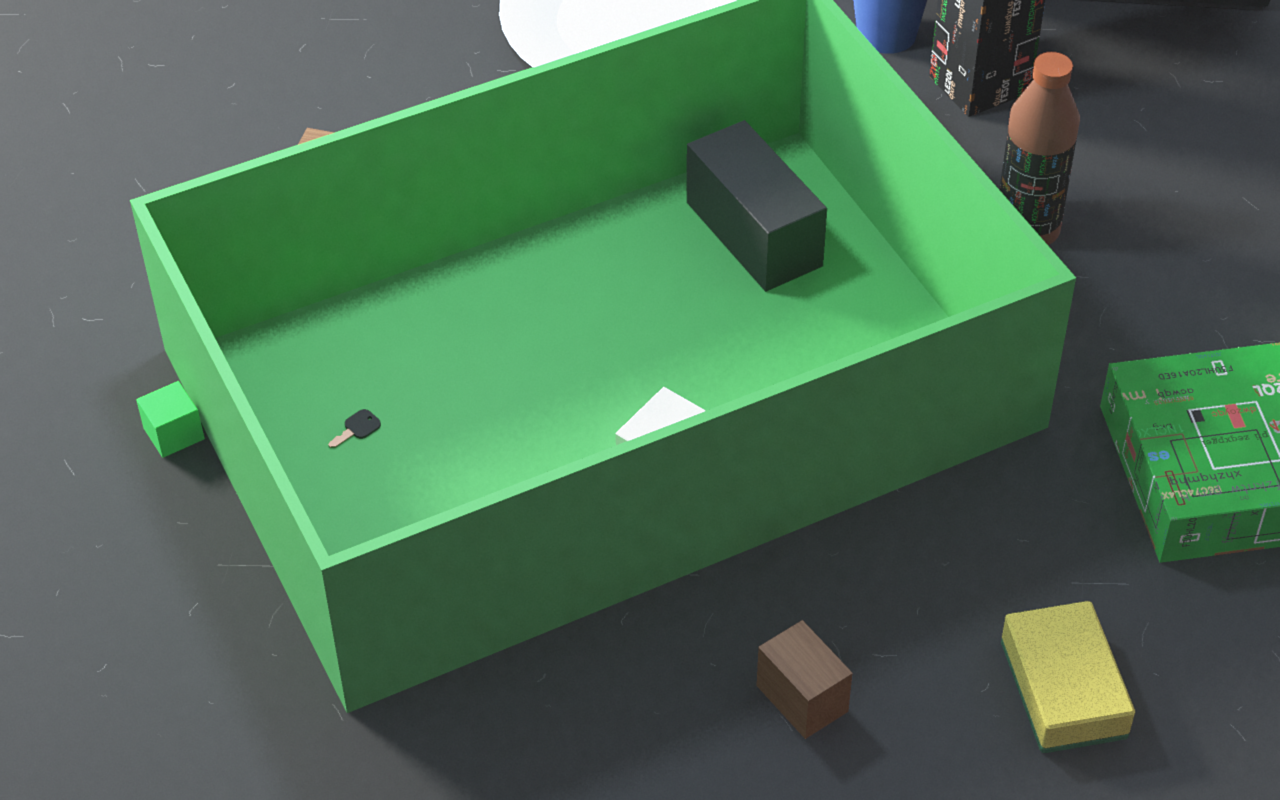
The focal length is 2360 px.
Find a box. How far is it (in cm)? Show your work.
Position in the image: (756, 205)
Edges: (698, 139), (813, 270)
Size in pixels = sqrt((813 - 698)^2 + (270 - 139)^2) = 174 px
Actual size ≈ 14.7 cm
Distance = focal length * actual size / size in pixels = 2360 * 14.7 / 174 = 199.4 cm
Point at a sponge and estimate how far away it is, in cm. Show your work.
Position in the image: (1067, 677)
Edges: (1043, 609), (1092, 744)
Size in pixels = sqrt((1092 - 1043)^2 + (744 - 609)^2) = 144 px
Actual size ≈ 10.5 cm
Distance = focal length * actual size / size in pixels = 2360 * 10.5 / 144 = 172.1 cm
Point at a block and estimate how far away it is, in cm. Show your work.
Position in the image: (170, 419)
Edges: (158, 390), (183, 447)
Size in pixels = sqrt((183 - 158)^2 + (447 - 390)^2) = 62 px
Actual size ≈ 4.9 cm
Distance = focal length * actual size / size in pixels = 2360 * 4.9 / 62 = 186.5 cm
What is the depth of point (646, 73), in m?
1.965
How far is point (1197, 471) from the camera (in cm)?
177.8
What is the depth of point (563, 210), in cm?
203.3
